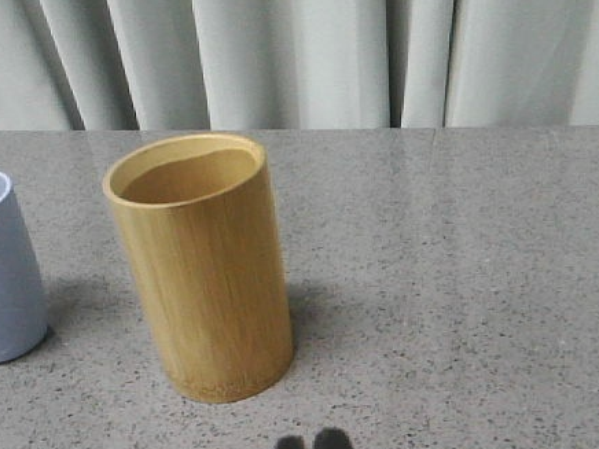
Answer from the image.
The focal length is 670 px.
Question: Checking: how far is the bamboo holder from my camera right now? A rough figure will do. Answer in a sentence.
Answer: The z-distance from the camera to the bamboo holder is 31 cm.

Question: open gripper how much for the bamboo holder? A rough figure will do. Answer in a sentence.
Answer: For the bamboo holder, the width is 8 cm.

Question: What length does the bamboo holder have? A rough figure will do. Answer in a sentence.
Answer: At full length, the bamboo holder measures close to 15 cm.

